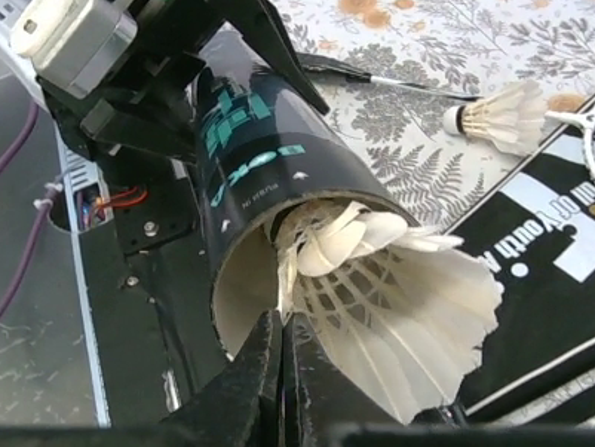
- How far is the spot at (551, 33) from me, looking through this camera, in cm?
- It's 61.0 cm away.
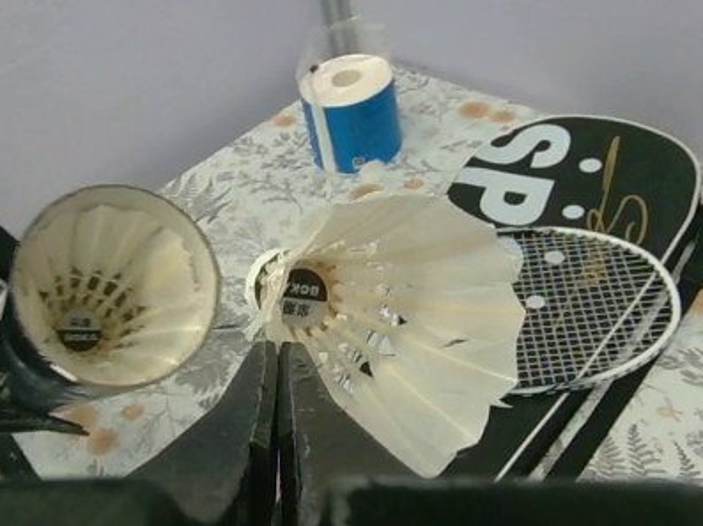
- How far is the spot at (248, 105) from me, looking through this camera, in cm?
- It's 101.5 cm away.
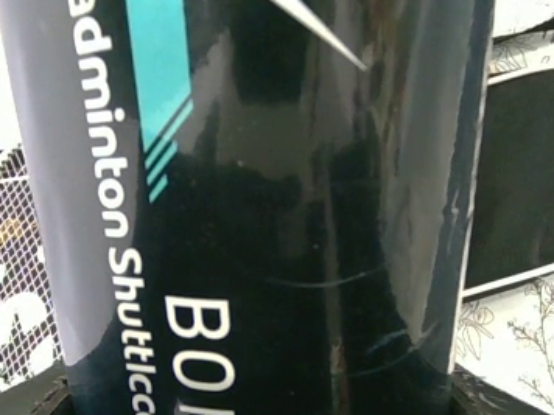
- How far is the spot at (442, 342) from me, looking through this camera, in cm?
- It's 8.1 cm away.
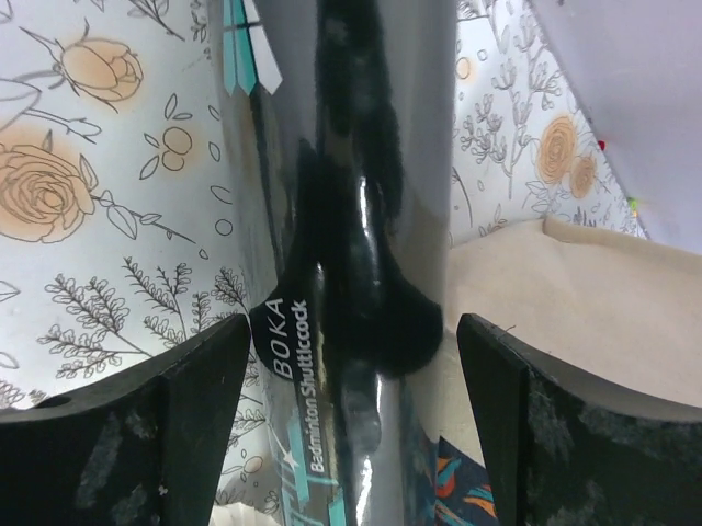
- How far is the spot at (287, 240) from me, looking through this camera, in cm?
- It's 10.9 cm away.
